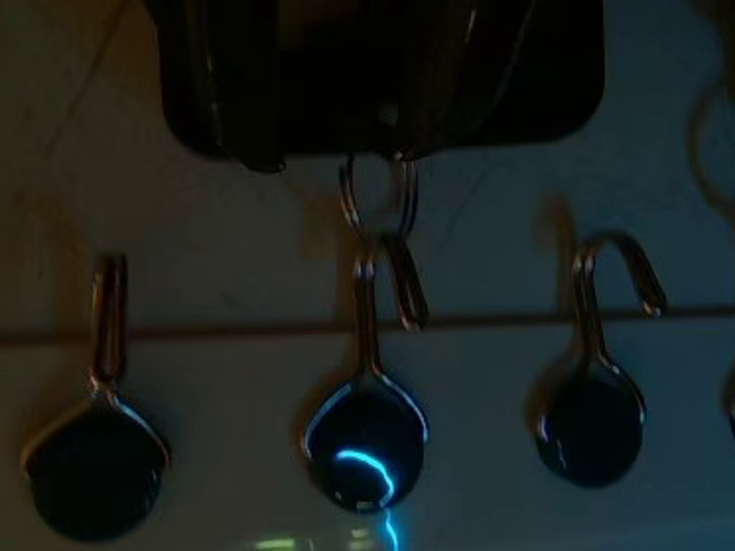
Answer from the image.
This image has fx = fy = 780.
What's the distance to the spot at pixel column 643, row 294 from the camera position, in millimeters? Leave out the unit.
151
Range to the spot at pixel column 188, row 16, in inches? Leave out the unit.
2.9
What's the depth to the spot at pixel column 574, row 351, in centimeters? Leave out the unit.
14.7
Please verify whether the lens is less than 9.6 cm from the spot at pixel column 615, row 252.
nope
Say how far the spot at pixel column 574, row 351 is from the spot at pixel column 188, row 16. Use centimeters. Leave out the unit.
10.0
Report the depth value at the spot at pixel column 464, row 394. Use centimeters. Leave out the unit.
14.0
